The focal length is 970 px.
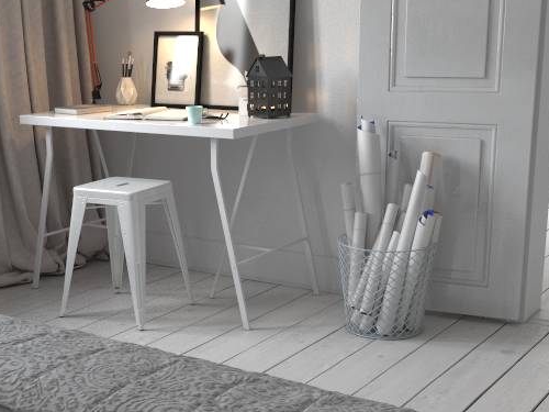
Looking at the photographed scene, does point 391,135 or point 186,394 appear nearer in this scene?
point 186,394

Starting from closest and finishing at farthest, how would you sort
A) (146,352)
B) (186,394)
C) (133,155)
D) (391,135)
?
(186,394), (146,352), (391,135), (133,155)

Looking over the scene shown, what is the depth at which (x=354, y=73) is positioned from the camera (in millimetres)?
4054

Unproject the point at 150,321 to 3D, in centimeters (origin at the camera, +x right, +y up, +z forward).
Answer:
(-49, -46, 386)

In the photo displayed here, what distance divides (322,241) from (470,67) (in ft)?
3.30

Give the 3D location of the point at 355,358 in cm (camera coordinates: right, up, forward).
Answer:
(29, -54, 344)

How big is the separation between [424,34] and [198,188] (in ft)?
4.40

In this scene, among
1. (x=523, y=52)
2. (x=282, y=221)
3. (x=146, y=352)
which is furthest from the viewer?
(x=282, y=221)

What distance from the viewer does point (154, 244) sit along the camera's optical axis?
15.6 ft

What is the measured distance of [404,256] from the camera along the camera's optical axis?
354 cm

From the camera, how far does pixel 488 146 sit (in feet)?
12.3

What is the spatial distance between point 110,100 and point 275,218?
105 centimetres

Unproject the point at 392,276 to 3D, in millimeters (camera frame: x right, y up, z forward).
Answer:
(437, -262, 3634)

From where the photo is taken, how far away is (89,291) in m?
4.28

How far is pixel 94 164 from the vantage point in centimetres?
472

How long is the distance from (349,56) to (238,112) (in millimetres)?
518

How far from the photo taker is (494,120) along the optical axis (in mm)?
3703

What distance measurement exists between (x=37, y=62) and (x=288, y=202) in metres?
1.30

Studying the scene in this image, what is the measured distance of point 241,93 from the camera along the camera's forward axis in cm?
425

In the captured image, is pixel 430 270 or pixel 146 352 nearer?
pixel 146 352

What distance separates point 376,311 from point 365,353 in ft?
0.80

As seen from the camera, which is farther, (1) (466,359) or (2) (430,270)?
(2) (430,270)

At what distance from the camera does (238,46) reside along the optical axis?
4232mm
